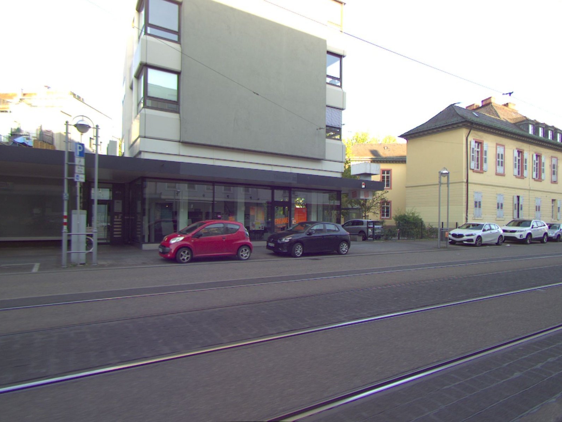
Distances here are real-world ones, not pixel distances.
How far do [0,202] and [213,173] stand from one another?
923 centimetres

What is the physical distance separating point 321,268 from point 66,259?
8.37m

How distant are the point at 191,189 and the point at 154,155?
460 cm

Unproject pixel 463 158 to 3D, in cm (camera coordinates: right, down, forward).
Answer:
(1476, -411, 2893)

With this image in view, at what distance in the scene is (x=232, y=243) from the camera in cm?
1279

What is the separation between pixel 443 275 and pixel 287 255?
6469 mm

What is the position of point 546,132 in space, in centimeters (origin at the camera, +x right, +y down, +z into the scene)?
(2908, -825, 3975)

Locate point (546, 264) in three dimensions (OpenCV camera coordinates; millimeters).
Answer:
(8023, 1576, 10950)

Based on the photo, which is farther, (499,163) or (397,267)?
(499,163)

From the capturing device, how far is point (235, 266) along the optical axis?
1058 cm

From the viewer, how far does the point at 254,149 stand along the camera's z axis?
18398mm

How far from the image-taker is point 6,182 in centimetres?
1438

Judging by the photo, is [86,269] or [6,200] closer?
[86,269]

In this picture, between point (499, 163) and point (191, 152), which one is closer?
point (191, 152)

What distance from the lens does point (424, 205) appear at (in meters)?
31.2

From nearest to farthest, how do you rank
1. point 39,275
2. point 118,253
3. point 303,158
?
point 39,275
point 118,253
point 303,158

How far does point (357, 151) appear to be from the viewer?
47.3 metres

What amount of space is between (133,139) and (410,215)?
19.7 meters

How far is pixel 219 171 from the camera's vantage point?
50.1 ft

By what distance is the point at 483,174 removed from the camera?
3047cm

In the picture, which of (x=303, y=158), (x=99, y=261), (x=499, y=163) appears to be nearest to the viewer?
(x=99, y=261)

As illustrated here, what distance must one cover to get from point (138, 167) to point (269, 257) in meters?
6.17

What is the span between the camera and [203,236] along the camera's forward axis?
1224 centimetres
